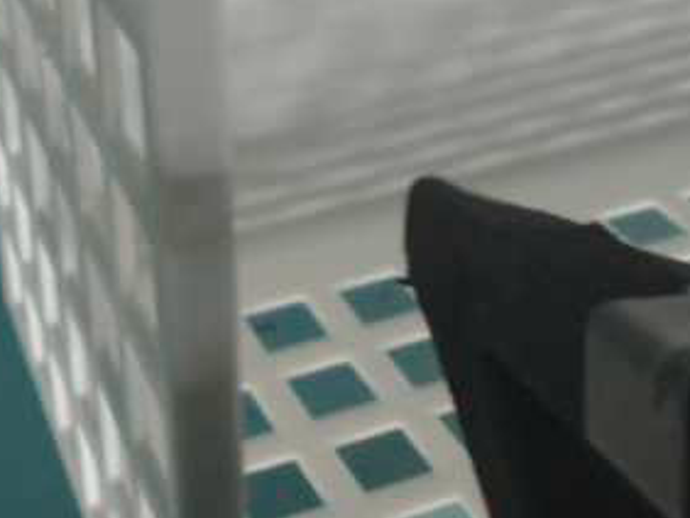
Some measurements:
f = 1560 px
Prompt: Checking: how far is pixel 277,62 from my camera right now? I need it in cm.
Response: I'd say 24.0 centimetres.

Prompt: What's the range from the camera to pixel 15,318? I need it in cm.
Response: Close to 22.6 centimetres.

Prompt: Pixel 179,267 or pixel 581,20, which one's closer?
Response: Pixel 179,267, it seems.

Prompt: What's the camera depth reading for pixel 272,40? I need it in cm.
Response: Maybe 23.8 centimetres.

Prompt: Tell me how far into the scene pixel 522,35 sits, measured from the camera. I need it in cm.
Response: Looks like 25.9 centimetres.

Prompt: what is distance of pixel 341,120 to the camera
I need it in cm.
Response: About 25.1 centimetres.

